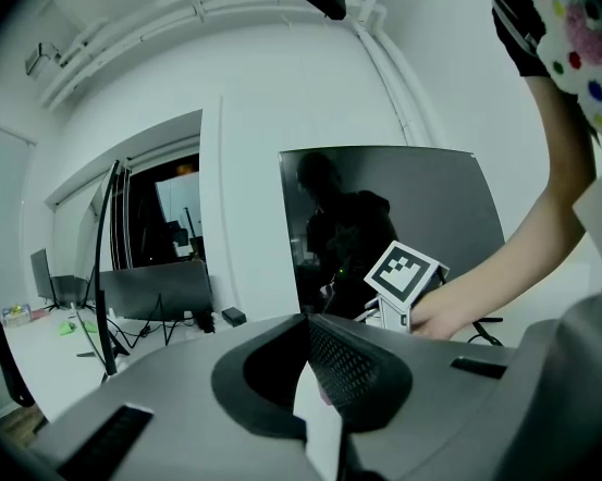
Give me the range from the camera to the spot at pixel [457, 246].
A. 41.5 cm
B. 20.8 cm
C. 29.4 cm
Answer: C
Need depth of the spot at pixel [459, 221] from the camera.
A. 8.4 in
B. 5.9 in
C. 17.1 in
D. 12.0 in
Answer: D
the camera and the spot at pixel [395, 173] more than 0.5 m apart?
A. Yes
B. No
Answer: B
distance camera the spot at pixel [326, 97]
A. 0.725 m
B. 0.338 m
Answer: A
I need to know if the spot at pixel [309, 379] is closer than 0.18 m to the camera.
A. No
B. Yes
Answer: A
